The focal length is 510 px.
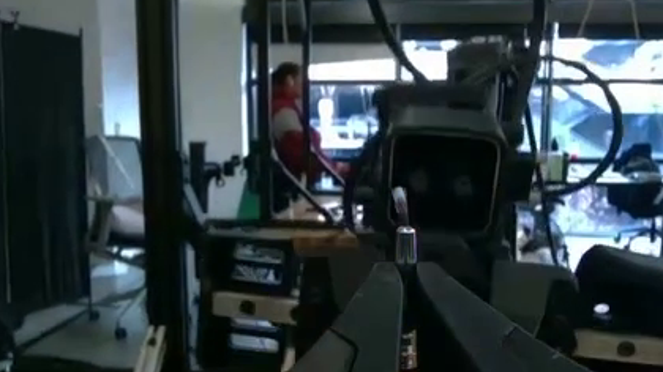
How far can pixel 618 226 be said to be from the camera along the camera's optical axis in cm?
406.8

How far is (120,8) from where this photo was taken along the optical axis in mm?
3638

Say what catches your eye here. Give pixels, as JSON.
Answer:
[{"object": "metal ferrule", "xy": [406, 248]}]

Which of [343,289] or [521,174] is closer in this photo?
[343,289]

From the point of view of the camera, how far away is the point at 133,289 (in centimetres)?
339.5

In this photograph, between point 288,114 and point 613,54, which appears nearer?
point 288,114

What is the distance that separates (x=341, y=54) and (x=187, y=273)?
12.304 feet

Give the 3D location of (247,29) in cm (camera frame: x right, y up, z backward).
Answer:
(-58.4, 109.7, -366.9)

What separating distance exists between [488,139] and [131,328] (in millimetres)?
3037

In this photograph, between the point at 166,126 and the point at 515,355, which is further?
the point at 166,126

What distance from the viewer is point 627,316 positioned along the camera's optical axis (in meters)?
0.182

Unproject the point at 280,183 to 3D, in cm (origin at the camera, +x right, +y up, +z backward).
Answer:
(-18.3, 0.8, -188.4)

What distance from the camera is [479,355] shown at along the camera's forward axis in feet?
0.214

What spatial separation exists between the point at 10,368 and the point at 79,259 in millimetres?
2861

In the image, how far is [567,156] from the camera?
12.093 feet

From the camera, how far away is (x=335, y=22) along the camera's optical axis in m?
4.179

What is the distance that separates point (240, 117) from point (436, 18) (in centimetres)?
182.8

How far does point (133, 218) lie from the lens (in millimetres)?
3031
